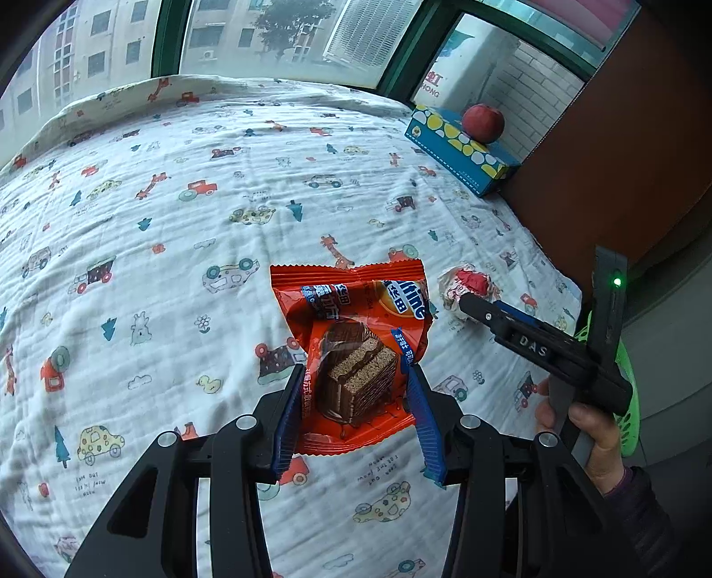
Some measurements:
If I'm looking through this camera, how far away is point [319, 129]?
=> Approximately 402 mm.
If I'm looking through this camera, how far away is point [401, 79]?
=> Approximately 585 mm.
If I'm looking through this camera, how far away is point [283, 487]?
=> Approximately 147 mm.
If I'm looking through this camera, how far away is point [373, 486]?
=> Approximately 166 mm.
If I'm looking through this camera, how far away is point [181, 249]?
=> Approximately 208 mm.
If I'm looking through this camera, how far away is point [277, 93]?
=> Approximately 421 mm.
